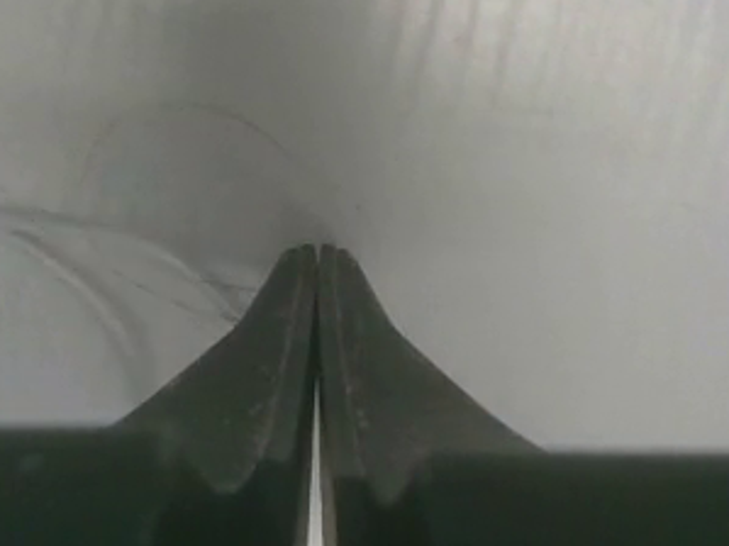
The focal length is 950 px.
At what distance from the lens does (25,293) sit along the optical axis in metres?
0.160

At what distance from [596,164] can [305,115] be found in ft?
0.170

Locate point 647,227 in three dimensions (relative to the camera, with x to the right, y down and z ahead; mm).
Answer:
(51, -9, 172)

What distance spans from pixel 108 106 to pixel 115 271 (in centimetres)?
2.9

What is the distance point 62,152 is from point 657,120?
10.2 cm

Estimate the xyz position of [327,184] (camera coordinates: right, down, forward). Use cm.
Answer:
(-0.6, -1.6, 16.0)

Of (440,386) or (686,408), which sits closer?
(440,386)

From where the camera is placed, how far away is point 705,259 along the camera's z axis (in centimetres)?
17.6

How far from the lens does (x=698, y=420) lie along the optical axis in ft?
0.618

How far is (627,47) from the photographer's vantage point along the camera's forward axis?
16.0 cm

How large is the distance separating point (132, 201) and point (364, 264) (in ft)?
0.136

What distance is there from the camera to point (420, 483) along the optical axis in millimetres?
36

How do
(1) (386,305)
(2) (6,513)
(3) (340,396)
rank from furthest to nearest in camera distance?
(1) (386,305)
(3) (340,396)
(2) (6,513)

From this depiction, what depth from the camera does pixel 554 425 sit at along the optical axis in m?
0.184

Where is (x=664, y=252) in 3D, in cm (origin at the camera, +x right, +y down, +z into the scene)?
(5.4, -0.4, 17.4)

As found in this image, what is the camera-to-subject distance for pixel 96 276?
160mm

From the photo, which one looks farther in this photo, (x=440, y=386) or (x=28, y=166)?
(x=28, y=166)

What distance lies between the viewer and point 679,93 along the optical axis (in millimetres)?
164

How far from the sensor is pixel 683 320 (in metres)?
0.180

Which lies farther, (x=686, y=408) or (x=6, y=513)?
(x=686, y=408)

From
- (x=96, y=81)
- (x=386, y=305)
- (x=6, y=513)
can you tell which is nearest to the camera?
(x=6, y=513)

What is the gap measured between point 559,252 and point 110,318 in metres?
0.080

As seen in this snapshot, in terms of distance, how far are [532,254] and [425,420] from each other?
0.092 meters
